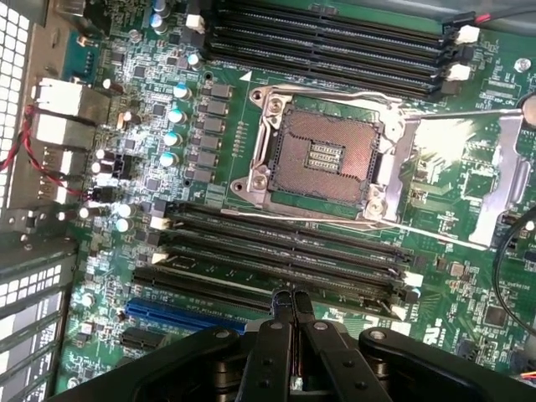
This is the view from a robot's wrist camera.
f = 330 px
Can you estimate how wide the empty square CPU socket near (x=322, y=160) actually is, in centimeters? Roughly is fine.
6

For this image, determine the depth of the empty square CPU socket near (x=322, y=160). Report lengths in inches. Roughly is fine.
8

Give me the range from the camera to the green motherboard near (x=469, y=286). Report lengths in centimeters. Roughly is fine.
19

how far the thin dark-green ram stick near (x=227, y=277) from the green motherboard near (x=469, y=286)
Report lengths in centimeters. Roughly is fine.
14

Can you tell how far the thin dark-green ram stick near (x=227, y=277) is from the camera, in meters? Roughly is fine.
0.19

